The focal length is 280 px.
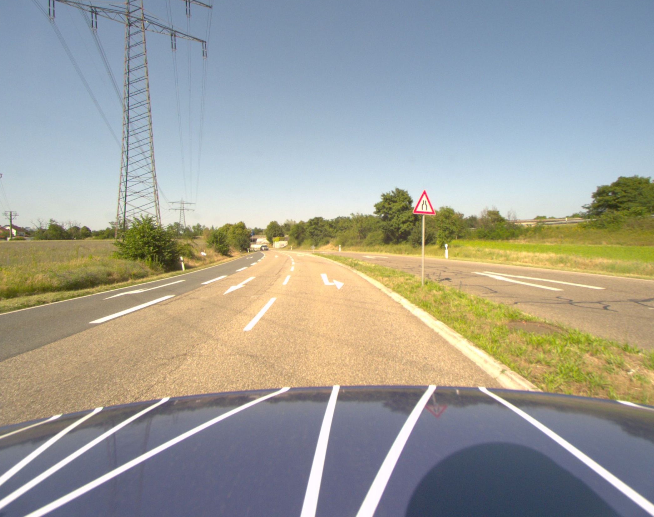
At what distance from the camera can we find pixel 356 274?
559 inches

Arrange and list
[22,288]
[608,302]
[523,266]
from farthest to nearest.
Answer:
1. [523,266]
2. [22,288]
3. [608,302]

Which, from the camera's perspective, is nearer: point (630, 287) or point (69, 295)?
point (630, 287)

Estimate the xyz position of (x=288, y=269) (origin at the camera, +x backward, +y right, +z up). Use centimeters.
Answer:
(-1877, -251, -71)

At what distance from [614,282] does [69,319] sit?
16.3m

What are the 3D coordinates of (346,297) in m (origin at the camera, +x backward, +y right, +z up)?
(-8.62, 0.59, -1.16)

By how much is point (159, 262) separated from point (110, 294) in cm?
1184

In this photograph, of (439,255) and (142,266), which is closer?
(142,266)

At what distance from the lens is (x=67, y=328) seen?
6.54 metres

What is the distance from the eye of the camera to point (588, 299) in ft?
23.3

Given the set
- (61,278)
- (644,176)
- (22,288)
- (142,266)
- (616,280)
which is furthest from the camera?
(644,176)

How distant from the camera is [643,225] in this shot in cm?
3817

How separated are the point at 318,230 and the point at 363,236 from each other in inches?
913

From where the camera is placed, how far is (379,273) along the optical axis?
12697 mm

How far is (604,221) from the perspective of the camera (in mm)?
42943

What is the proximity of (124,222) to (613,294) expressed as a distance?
64.5 meters

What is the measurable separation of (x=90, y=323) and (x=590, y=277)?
632 inches

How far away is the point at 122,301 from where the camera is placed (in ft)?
31.1

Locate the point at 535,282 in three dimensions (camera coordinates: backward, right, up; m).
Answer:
(-10.07, 7.55, -0.87)

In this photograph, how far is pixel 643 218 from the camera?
40455 mm

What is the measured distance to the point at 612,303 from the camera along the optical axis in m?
6.77

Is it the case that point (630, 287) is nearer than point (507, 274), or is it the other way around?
point (630, 287)

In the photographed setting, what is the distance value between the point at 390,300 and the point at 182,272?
639 inches
